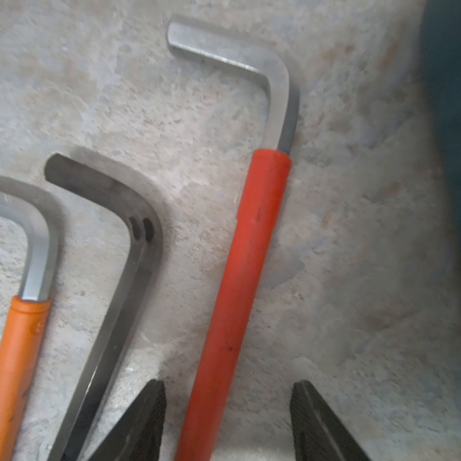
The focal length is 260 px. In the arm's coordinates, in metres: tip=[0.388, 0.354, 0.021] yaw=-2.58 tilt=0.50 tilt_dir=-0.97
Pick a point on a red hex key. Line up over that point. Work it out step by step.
Red hex key: pixel (241, 279)
Going straight down, the gripper lands at: (231, 388)
Error right in the image ≈ 0.004 m
Error up in the image ≈ 0.038 m
Image right, in the arm's axes = (cos(yaw), sin(yaw)) = (cos(-2.58), sin(-2.58)) = (-0.846, -0.533)
Image up, in the arm's axes = (-sin(yaw), cos(yaw)) = (0.533, -0.846)
Move = error right × image right + error up × image up = 0.004 × (-0.846, -0.533) + 0.038 × (0.533, -0.846) = (0.017, -0.034) m
Target = tip + move = (0.388, 0.354) + (0.017, -0.034) = (0.405, 0.320) m
Length of the move = √(0.017² + (-0.034)²) = 0.038 m
Already lined up (within 0.02 m)? 0.038 ≥ 0.02, so no
